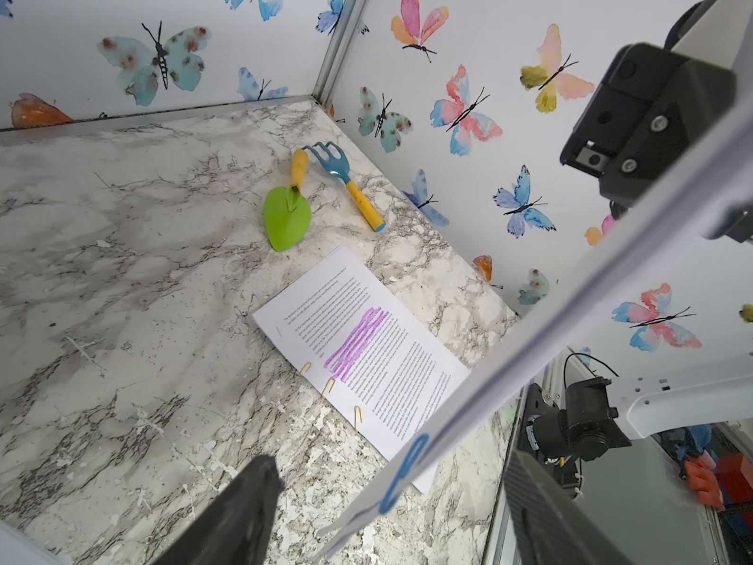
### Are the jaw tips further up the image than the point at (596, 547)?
Yes

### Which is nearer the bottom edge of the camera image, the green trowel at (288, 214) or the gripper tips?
The gripper tips

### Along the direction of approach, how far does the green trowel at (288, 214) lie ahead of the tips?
0.409 m

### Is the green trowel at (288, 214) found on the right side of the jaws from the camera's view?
No

